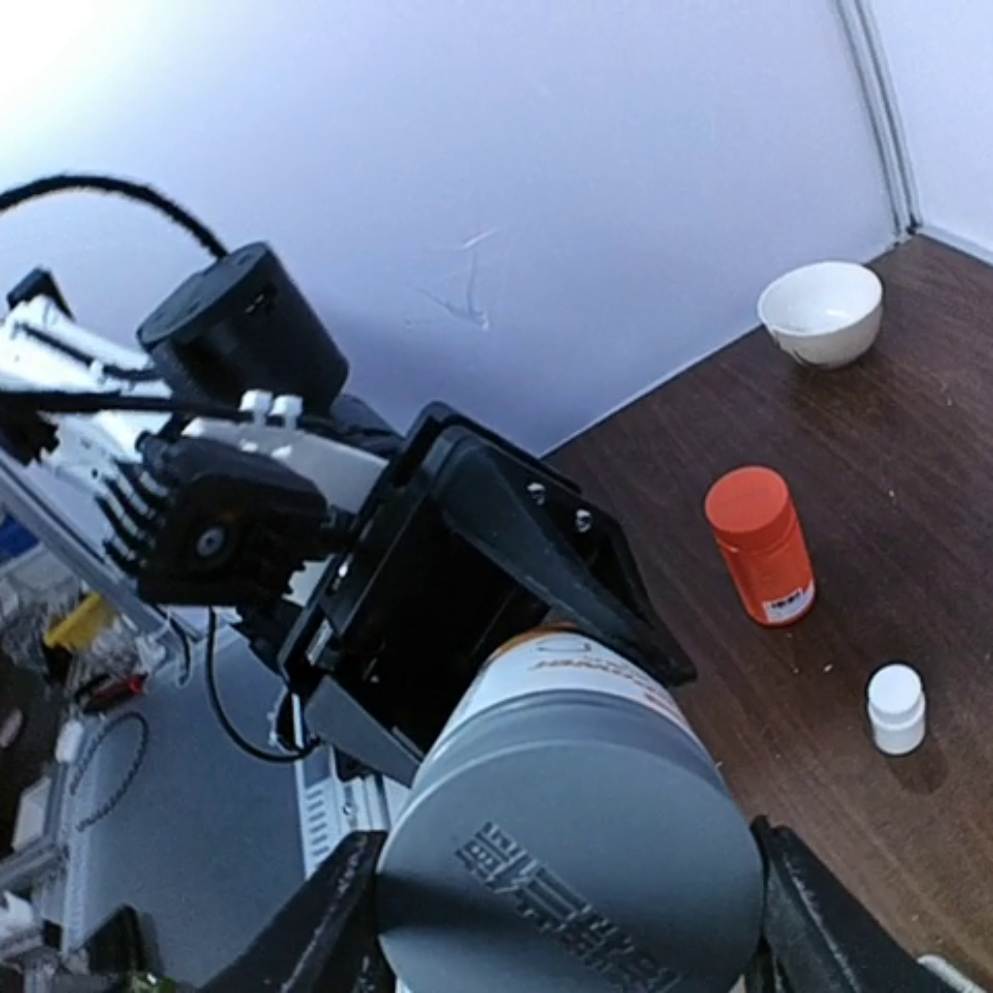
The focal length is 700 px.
### If the orange bottle seen at [747, 505] is the target, which direction of camera turn would worsen the aim, left or right?
left

### Would the centre of the photo get closer to the orange bottle seen at [747, 505] if the orange bottle seen at [747, 505] were nudged slightly leftward?
yes

